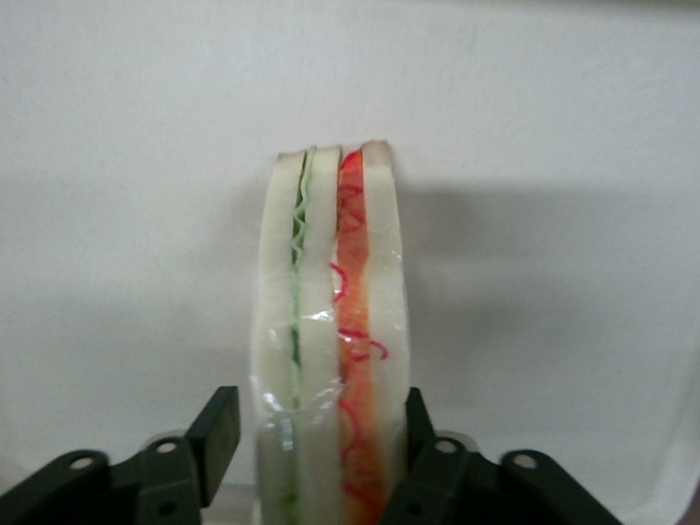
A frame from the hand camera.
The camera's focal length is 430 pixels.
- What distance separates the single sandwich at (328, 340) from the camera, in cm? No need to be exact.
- Roughly 12cm.
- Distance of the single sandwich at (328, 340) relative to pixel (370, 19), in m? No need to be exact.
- Roughly 0.12m.
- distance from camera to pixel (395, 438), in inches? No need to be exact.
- Roughly 5in.
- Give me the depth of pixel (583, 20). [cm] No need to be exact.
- Roughly 16cm.
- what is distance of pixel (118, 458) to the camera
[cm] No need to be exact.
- Roughly 22cm.
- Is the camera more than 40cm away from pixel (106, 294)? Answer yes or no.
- No.
